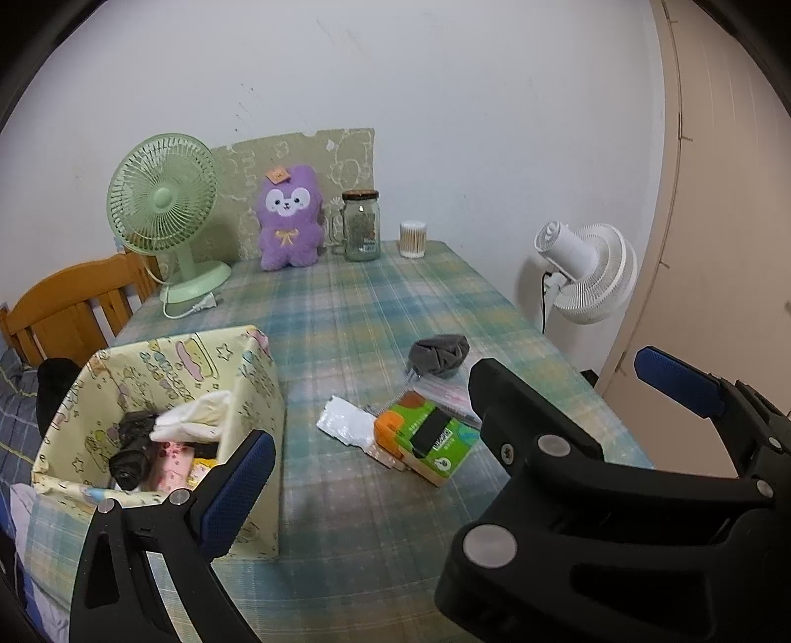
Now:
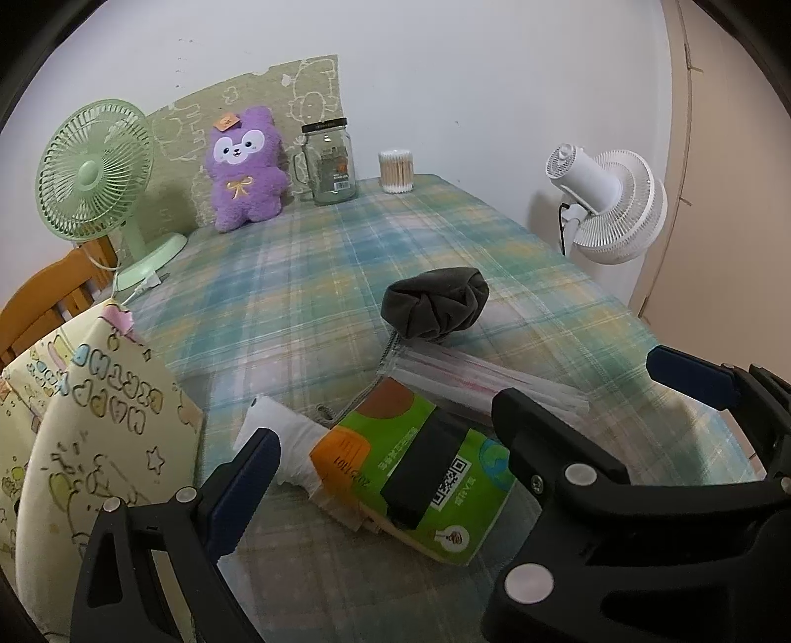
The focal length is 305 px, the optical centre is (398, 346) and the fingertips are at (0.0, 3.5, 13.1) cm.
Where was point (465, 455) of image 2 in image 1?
[450, 428]
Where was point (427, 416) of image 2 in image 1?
[432, 409]
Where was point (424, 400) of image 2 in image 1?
[431, 403]
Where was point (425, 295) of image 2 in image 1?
[433, 348]
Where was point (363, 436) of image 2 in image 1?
[401, 415]
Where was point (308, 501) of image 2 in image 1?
[362, 454]
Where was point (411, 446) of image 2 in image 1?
[424, 422]
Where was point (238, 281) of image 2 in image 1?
[292, 318]
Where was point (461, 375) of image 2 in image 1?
[450, 393]
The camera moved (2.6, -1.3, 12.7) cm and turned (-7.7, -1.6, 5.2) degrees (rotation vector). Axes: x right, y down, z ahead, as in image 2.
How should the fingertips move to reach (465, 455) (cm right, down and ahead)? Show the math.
In image 1: (450, 428)
Lens distortion: small
Corrected for the turn = (450, 428) rotated by (7.7, 1.6, -5.2) degrees = (463, 380)
Shift in y = 380 − 455 = -75 px
Pixels from centre = 380 − 346 = 34 px
Depth = (focal length × move down − pixels from centre × move ahead) ÷ shift = (305 × (-1.3) − 34 × 12.7) ÷ (-75) = (-396.5 − 431.8) ÷ (-75) = -828.3 ÷ (-75) = 11.0 cm
Right of the camera ≈ 2.6 cm
Down from the camera ≈ 4.2 cm
Offset = (right, down, depth) − fingertips = (2.6, 4.2, 11.0) − (0.0, 3.5, 13.1) = (2.6, 0.7, -2.1) cm
Would closing now pinch that exact spot? maybe
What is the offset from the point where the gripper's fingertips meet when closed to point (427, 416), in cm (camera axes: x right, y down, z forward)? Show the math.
In image 1: (432, 409)
Lens distortion: small
Corrected for the turn = (432, 409) rotated by (7.7, 1.6, -5.2) degrees = (444, 364)
Shift in y = 364 − 416 = -52 px
Pixels from centre = 364 − 346 = 18 px
Depth = (focal length × move down − pixels from centre × move ahead) ÷ shift = (305 × (-1.3) − 18 × 12.7) ÷ (-52) = (-396.5 − 228.6) ÷ (-52) = -625.1 ÷ (-52) = 12.0 cm
Right of the camera = (x − centre x) × depth ÷ focal length = (427 − 398) × 12.0 ÷ 305 = 1.1 cm
Down from the camera = (y − centre y) × depth ÷ focal length = (416 − 346) × 12.0 ÷ 305 = 2.8 cm
Offset = (right, down, depth) − fingertips = (1.1, 2.8, 12.0) − (0.0, 3.5, 13.1) = (1.1, -0.7, -1.1) cm
Would closing now pinch that exact spot? yes
